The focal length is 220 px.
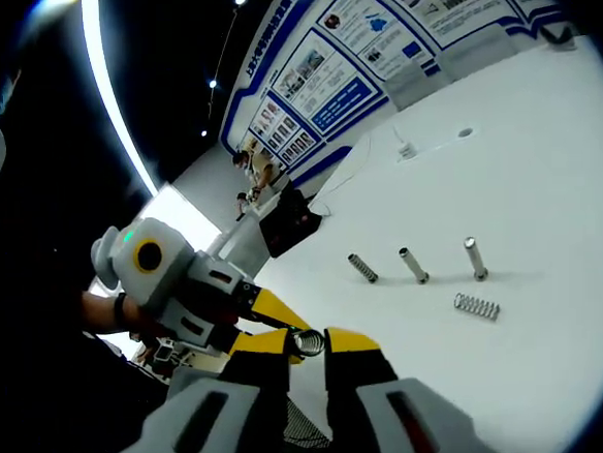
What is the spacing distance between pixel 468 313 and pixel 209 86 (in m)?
4.227

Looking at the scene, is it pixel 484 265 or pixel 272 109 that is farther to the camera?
pixel 272 109

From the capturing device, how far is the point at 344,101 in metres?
2.219

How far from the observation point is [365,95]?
78.85 inches

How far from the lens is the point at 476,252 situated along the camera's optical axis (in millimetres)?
153

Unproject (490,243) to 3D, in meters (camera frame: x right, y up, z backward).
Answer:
(0.218, -0.020, -0.180)

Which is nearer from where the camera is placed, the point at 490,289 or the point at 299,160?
the point at 490,289

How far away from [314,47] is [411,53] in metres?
1.046

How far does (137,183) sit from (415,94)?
473.1 centimetres

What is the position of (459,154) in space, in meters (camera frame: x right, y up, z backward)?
(0.314, 0.144, -0.332)

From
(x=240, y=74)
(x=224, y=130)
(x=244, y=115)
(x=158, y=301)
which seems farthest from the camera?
(x=224, y=130)

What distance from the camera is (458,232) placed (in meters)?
0.234

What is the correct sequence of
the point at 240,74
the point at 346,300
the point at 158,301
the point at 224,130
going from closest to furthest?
the point at 158,301 < the point at 346,300 < the point at 240,74 < the point at 224,130

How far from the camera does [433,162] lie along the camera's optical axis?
1.296 ft

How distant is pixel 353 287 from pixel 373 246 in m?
0.085

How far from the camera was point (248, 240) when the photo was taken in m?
1.521

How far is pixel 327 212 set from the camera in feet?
2.244

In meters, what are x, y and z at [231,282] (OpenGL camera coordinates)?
(-0.056, -0.045, -0.164)

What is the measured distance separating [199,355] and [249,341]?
3.747 meters

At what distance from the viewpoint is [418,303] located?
0.714 feet

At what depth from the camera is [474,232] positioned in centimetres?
21.2

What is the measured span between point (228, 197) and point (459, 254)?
187.17 inches

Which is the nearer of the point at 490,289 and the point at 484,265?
the point at 490,289
